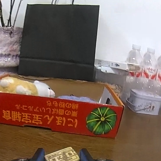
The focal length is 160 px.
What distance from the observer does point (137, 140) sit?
1.031 feet

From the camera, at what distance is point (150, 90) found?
578 mm

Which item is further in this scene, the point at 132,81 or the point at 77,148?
the point at 132,81

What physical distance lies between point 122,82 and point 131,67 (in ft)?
0.248

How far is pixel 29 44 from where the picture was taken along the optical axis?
1.708ft

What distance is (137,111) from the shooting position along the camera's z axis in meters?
0.498

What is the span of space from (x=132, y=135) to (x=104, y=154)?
0.115m

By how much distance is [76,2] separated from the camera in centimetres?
59.8

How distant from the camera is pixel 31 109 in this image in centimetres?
29.5

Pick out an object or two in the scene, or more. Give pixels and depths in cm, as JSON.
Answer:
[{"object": "small cream eraser", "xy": [62, 160], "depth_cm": 12.8}]

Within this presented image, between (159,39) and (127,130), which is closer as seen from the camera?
(127,130)

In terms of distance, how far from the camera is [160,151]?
278mm

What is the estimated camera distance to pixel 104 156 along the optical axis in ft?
0.799

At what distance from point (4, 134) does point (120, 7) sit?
23.28 inches

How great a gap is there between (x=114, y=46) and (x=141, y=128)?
343 millimetres

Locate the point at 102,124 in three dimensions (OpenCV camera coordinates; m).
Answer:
(0.044, 0.082, 0.302)

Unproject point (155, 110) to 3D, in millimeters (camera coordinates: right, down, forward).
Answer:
(258, 91, 503)

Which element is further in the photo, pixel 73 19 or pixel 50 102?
pixel 73 19
